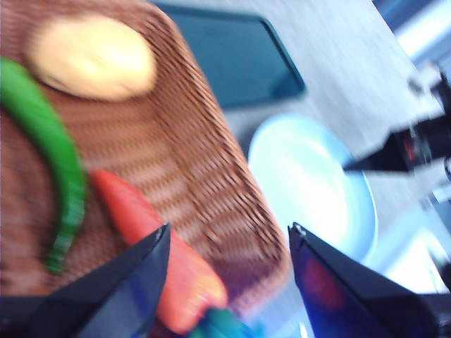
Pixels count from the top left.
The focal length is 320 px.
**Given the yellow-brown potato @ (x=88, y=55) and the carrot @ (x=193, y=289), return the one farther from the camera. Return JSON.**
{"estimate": "yellow-brown potato"}

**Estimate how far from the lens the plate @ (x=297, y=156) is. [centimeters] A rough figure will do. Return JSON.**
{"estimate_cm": 42}

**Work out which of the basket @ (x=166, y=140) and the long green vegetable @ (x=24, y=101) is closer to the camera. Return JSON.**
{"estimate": "long green vegetable"}

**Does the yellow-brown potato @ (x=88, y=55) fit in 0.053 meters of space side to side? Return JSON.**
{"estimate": false}

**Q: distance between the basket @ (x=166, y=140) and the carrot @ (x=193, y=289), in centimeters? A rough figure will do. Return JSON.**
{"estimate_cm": 24}

